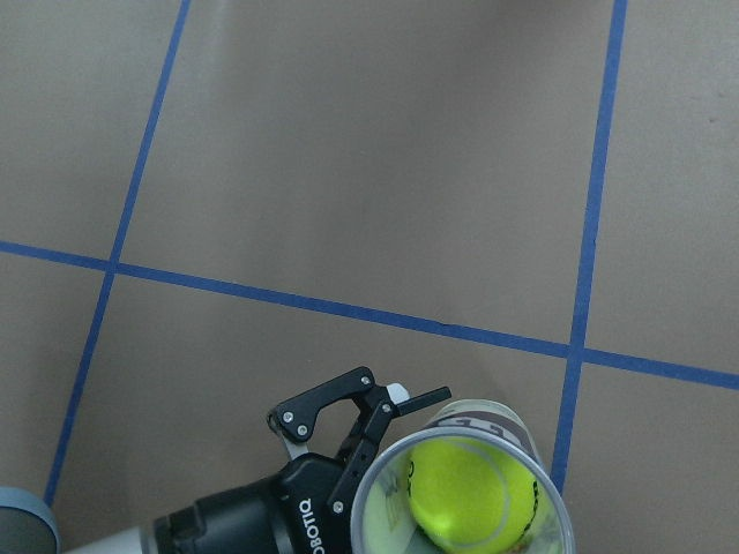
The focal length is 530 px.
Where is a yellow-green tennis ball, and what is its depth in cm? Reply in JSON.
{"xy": [473, 493], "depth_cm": 25.4}
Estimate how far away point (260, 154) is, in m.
0.470
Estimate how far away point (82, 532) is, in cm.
44.2
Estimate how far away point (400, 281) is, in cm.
42.0
